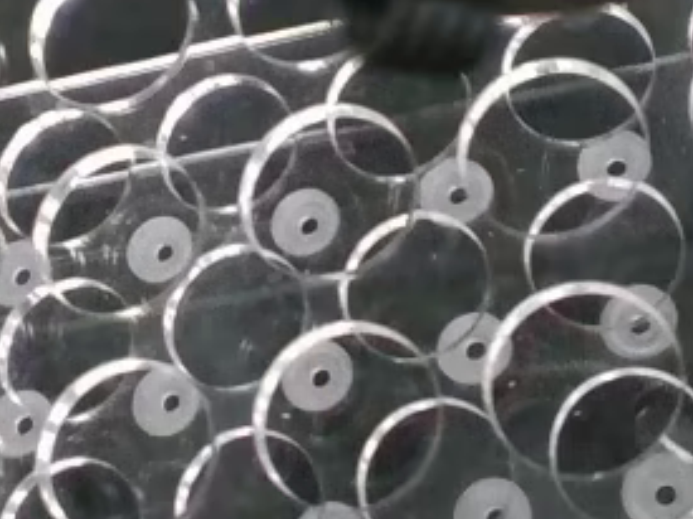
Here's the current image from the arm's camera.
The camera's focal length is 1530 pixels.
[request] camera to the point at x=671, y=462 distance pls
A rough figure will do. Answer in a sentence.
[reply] The distance from the camera to the point at x=671, y=462 is 21 centimeters.
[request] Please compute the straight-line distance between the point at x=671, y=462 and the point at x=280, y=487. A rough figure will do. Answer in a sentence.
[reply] Taking depth into account, the point at x=671, y=462 and the point at x=280, y=487 are 6 centimeters apart.
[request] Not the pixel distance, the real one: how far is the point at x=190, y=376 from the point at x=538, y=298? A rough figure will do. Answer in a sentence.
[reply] The distance from the point at x=190, y=376 to the point at x=538, y=298 is 5 centimeters.
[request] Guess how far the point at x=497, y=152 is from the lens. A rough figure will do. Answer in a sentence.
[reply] The z-distance from the camera to the point at x=497, y=152 is 23 centimeters.
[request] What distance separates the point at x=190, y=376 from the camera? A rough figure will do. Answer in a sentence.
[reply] The photo places the point at x=190, y=376 at a depth of 23 centimeters.
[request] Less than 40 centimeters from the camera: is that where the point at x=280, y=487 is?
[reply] Yep
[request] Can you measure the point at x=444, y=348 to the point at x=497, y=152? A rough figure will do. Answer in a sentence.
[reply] The actual distance between the point at x=444, y=348 and the point at x=497, y=152 is close to 3 centimeters.
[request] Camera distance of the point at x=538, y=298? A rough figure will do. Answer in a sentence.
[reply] The z-distance from the camera to the point at x=538, y=298 is 22 centimeters.
